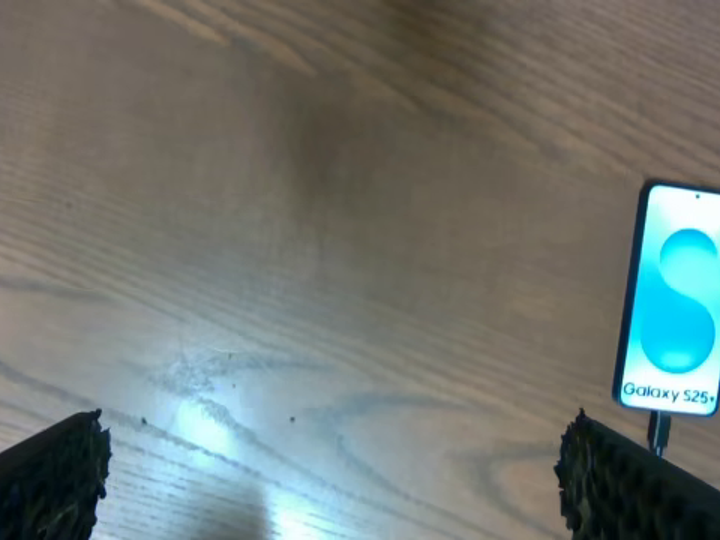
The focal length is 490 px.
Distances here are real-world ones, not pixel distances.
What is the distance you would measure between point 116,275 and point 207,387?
0.093 m

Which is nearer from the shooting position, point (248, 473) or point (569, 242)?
point (248, 473)

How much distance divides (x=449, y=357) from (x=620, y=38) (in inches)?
10.00

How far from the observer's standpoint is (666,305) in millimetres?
345

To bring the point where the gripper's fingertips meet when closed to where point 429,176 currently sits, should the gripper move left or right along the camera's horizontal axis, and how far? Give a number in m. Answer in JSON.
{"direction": "right", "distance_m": 0.052}

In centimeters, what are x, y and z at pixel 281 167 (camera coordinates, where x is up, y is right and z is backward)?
(6.7, -5.2, -31.8)

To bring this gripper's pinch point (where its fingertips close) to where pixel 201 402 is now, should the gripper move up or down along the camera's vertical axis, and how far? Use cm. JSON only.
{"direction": "down", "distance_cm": 5.3}

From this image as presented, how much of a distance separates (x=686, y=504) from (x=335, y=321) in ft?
0.865

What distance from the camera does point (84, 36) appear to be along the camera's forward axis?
0.300m

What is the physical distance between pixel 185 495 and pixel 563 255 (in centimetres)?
30.2

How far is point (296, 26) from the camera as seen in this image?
317 mm

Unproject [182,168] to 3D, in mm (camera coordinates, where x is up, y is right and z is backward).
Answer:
(65, -115, -309)

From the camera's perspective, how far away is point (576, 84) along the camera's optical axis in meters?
0.344

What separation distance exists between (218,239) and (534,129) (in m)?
0.227

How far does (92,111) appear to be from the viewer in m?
0.301

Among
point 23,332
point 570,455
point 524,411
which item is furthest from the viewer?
point 524,411

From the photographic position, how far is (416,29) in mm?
328

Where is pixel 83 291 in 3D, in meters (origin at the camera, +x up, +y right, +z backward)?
(-0.014, -0.177, -0.302)

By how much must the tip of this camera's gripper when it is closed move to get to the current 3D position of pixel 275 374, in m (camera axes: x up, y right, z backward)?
(-0.035, -0.051, -0.224)

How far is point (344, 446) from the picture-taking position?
0.326 metres

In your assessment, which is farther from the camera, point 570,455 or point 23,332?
point 23,332

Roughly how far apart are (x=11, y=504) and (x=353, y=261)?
0.862 feet

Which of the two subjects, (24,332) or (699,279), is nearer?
(24,332)

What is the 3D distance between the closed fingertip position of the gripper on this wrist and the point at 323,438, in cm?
24.3

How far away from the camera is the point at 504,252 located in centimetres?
33.8

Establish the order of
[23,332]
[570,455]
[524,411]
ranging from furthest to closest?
[524,411]
[23,332]
[570,455]

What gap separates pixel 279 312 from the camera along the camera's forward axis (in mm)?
319
